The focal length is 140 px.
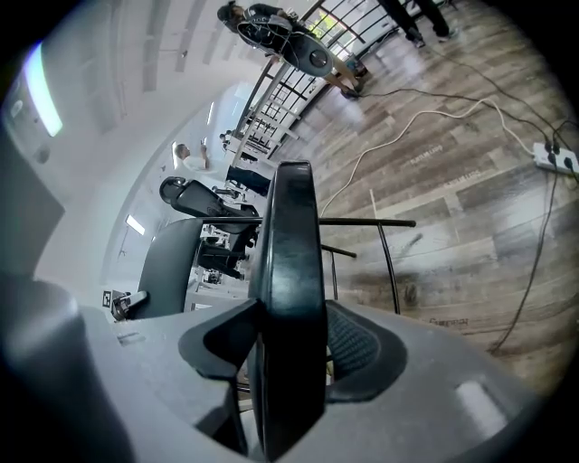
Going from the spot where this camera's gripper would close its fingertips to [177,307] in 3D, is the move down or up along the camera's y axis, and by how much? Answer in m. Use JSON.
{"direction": "down", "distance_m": 0.160}

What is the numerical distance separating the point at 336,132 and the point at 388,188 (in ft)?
2.81

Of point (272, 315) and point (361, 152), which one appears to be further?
point (361, 152)

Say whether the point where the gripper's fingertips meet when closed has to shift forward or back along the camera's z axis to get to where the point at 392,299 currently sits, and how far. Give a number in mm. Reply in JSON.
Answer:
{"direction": "forward", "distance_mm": 336}

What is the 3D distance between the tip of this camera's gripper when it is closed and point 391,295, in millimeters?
575

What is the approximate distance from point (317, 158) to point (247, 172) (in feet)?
3.31

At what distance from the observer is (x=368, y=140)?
0.74 meters

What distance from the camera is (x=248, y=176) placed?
5.784 ft

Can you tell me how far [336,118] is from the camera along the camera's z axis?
3.708 feet

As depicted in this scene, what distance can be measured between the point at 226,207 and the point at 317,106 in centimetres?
202.2

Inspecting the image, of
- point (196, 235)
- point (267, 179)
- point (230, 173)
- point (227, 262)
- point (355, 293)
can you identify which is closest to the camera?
point (196, 235)

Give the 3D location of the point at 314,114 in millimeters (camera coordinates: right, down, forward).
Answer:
(334, -1719, 1612)

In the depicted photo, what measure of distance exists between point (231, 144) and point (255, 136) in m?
0.90

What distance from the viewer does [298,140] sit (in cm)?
179.4

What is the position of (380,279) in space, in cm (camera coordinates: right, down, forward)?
(38.5, 20.8, 51.2)

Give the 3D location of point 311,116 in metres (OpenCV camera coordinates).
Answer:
(0.302, -1.740, 1.672)

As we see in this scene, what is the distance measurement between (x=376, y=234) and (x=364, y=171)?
1.349 ft

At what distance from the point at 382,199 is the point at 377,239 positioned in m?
0.21

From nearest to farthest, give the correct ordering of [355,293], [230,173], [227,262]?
[355,293] → [227,262] → [230,173]

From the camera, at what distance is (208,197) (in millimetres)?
1050

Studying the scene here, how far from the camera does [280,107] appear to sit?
1887 millimetres

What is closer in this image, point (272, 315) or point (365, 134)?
point (272, 315)

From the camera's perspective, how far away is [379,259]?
21.40 inches

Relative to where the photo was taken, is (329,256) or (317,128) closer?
(329,256)

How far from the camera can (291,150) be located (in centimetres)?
192.5

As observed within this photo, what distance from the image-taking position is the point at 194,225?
36.7 cm

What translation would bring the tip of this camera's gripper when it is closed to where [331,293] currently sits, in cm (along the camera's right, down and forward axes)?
(23.2, 29.3, 60.6)
